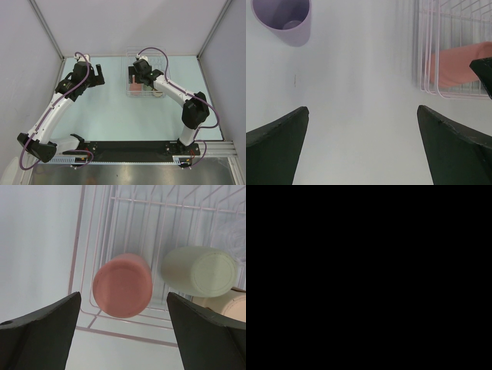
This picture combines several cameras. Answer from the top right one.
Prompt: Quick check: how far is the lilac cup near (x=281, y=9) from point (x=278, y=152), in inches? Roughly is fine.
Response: 13 inches

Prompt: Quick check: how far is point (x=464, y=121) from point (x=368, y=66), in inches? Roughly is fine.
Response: 11 inches

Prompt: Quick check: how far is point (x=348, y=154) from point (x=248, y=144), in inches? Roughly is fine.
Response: 14 inches

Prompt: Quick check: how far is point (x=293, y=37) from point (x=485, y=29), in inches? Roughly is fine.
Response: 19 inches

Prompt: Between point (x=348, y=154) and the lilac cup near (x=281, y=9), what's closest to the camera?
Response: the lilac cup near (x=281, y=9)

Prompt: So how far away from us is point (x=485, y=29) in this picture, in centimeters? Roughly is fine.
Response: 50 centimeters

